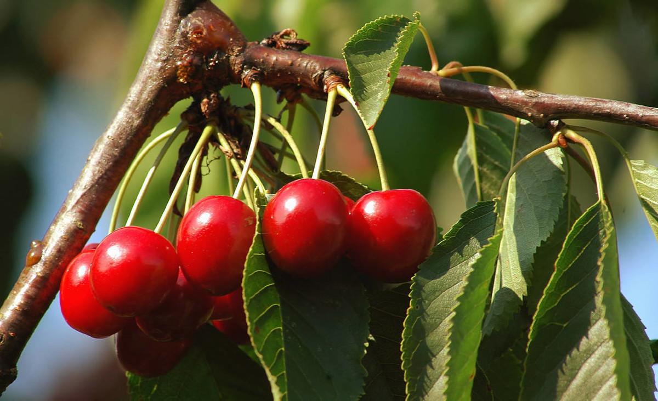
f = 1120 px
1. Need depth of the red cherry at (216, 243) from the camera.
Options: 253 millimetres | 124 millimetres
253 millimetres
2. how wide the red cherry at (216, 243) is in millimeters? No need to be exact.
22 millimetres.
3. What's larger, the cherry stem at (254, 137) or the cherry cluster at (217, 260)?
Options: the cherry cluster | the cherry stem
the cherry cluster
